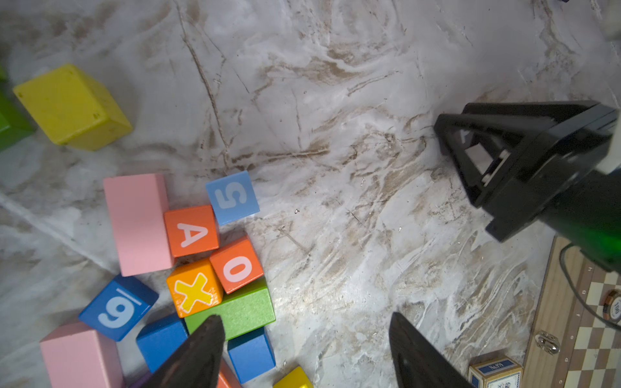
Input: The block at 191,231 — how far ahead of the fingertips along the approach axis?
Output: 6.1 cm.
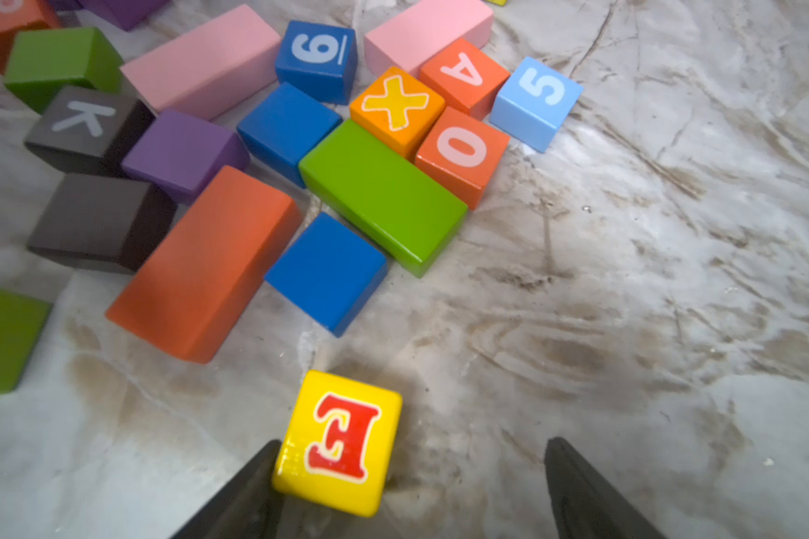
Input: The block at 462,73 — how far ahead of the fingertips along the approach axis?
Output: 9.9 cm.
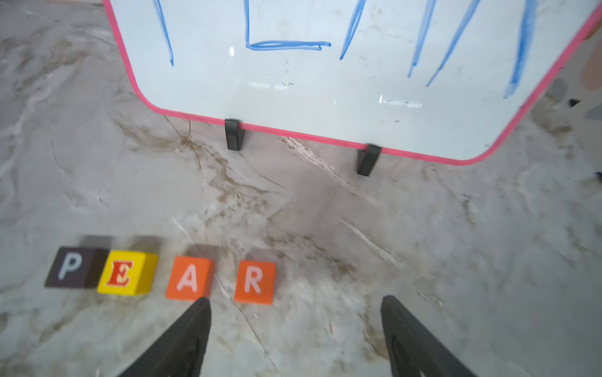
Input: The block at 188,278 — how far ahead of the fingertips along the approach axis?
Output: 5.8 cm.
